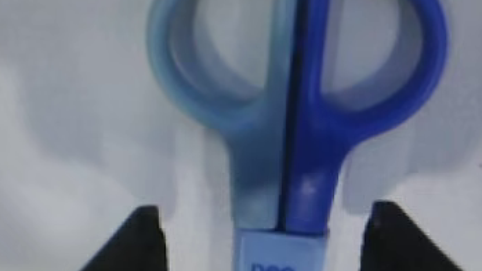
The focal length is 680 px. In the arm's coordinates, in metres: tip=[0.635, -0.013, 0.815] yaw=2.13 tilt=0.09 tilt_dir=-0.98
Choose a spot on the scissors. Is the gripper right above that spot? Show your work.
Scissors: pixel (289, 140)
Spot straight below the gripper: (263, 197)
Gap right in the picture ≈ 0.004 m
Gap up in the picture ≈ 0.010 m
Picture right, in the arm's axes = (cos(yaw), sin(yaw)) = (cos(2.13), sin(2.13)) = (-0.531, 0.848)
Picture up, in the arm's axes = (-sin(yaw), cos(yaw)) = (-0.848, -0.531)
Move = gap right × picture right + gap up × picture up = 0.004 × (-0.531, 0.848) + 0.010 × (-0.848, -0.531) = (-0.011, -0.002) m
New position = tip + move = (0.635, -0.013) + (-0.011, -0.002) = (0.624, -0.015) m
Distance to move = √((-0.011)² + (-0.002)²) = 0.011 m
Lined up (within 0.02 m)? 0.011 < 0.02, so yes
